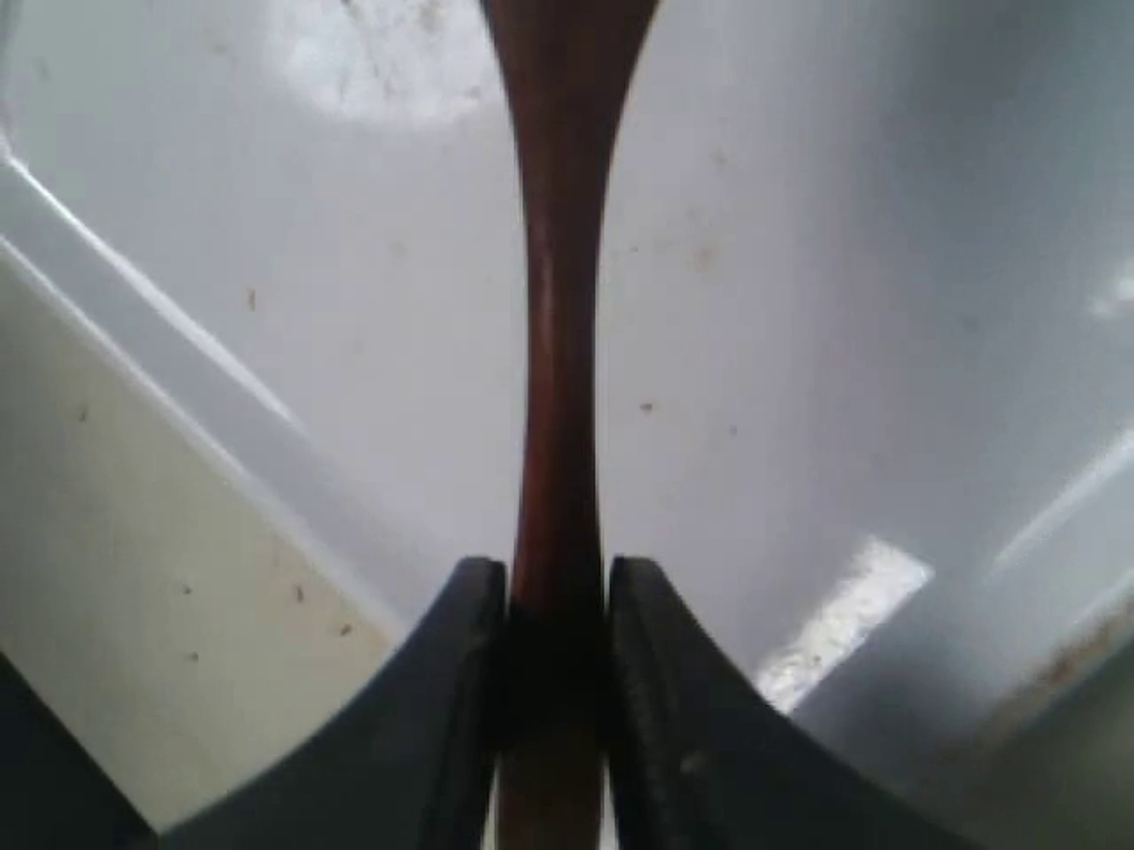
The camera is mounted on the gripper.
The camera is 13.9 centimetres above the counter.
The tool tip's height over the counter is 4.2 centimetres.
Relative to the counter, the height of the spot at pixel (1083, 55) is 0.0 centimetres.
